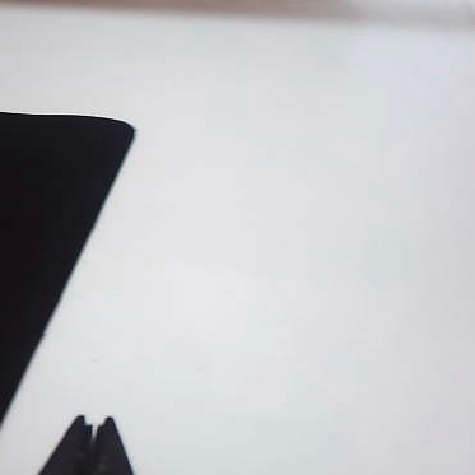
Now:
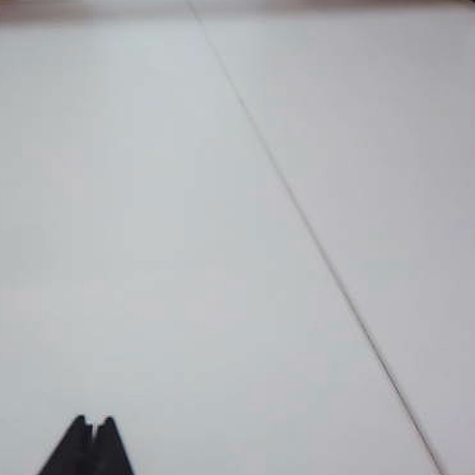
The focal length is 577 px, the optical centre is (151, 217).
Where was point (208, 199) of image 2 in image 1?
out of view
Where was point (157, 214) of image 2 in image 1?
[439, 235]
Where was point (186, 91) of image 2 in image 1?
[471, 108]
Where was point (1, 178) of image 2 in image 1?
[272, 168]
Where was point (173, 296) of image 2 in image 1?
[460, 325]
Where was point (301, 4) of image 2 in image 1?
out of view
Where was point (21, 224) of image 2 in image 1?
[292, 217]
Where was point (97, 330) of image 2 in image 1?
[374, 340]
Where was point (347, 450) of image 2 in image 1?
out of view
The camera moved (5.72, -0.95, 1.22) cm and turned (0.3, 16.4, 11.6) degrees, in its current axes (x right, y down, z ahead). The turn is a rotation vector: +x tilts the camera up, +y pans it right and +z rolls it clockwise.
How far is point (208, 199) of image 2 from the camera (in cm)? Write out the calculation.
Same point in image 1: out of view, so can't triangulate
Estimated depth ~ 35.0 cm
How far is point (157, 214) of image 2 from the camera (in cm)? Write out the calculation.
Same point in image 1: (439, 235)
Lens distortion: small
Corrected for the turn = (439, 235) rotated by (-0.3, -16.4, -11.6) degrees = (253, 199)
Shift in x = 253 - 157 = 96 px
Pixels from centre = 253 - 151 = 102 px
Depth = (focal length * move right - pixels from centre * move ahead) / shift = (577 * 5.72 - 102 * 1.22) / 96 = (3300.44 - 124.44) / 96 = 3176 / 96 = 33.1 cm
